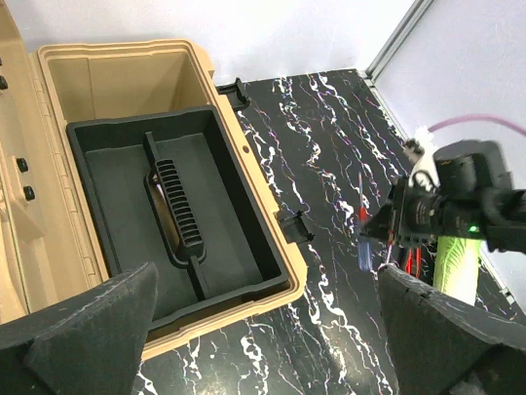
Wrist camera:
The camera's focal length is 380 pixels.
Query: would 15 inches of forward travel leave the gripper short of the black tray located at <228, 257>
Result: no
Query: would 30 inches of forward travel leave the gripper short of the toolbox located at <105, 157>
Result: no
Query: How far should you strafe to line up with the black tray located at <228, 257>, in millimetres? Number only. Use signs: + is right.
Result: -57
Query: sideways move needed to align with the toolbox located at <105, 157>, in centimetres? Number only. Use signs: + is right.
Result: -22.7
